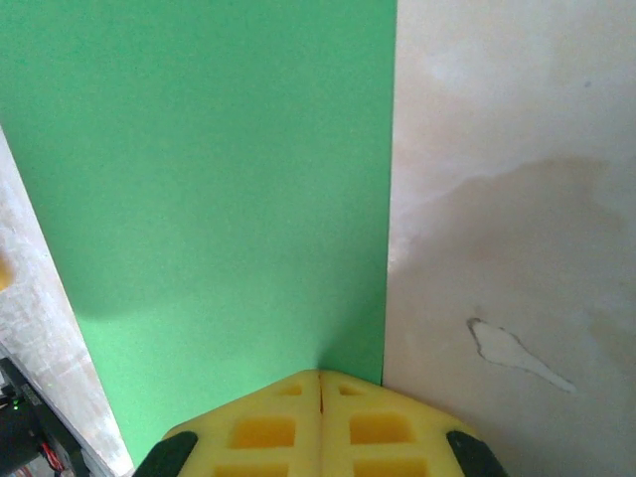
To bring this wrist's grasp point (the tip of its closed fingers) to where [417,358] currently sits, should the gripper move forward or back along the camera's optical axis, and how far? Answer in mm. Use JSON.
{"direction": "back", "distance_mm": 21}

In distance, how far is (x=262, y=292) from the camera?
94 millimetres

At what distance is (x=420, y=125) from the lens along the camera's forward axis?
0.06 metres

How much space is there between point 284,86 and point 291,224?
1.04 inches

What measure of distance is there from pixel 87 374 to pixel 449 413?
235 millimetres

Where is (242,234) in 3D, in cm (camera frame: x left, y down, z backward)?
(1.7, -0.2, -9.1)

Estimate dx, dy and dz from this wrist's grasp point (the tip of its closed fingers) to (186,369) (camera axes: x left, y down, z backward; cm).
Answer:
(4.7, 0.9, -4.2)

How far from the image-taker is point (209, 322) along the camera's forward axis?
0.374 feet

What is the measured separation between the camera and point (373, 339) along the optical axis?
78mm

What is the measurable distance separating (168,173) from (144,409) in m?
0.13

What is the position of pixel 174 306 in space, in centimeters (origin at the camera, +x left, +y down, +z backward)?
(4.6, 2.1, -12.6)

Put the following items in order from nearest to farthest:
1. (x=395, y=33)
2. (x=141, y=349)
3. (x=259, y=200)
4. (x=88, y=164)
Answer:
(x=395, y=33) → (x=259, y=200) → (x=88, y=164) → (x=141, y=349)

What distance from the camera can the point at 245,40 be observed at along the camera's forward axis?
72 millimetres

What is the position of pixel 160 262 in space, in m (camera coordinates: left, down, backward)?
(0.050, 0.006, -0.122)

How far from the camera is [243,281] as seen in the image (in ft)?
0.32

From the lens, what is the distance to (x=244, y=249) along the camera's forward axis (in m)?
0.09

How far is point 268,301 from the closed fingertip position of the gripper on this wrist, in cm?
2.5

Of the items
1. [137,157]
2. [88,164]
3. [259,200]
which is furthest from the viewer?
[88,164]

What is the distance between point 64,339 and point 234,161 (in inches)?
8.96

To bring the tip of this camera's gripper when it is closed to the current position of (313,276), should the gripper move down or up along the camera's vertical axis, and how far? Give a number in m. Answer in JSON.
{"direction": "up", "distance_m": 0.028}

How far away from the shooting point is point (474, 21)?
49 mm

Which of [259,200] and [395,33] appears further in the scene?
[259,200]

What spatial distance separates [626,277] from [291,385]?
2.40 inches

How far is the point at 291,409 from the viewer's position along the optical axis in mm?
71

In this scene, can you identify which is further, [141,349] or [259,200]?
[141,349]
